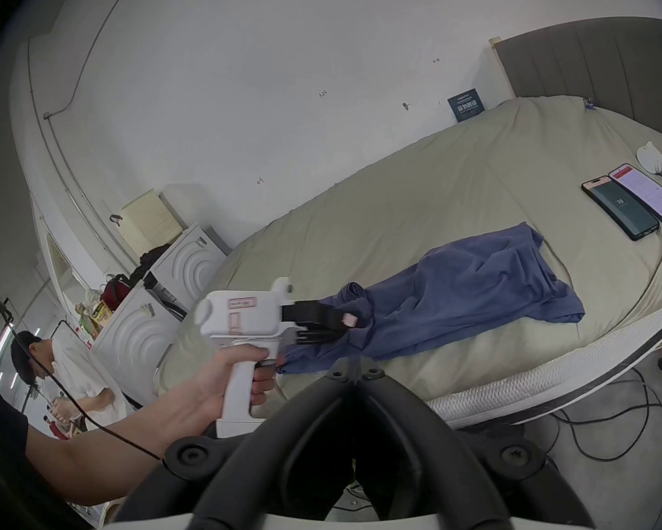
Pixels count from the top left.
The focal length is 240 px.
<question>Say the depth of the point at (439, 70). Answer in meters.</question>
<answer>0.832</answer>
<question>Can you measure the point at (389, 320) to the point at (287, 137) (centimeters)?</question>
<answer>126.6</answer>
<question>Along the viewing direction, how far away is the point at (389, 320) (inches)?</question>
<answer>12.1</answer>
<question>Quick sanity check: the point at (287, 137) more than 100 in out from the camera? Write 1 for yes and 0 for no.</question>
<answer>0</answer>
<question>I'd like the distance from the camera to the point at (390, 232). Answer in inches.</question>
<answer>20.9</answer>
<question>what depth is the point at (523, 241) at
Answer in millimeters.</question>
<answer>234</answer>
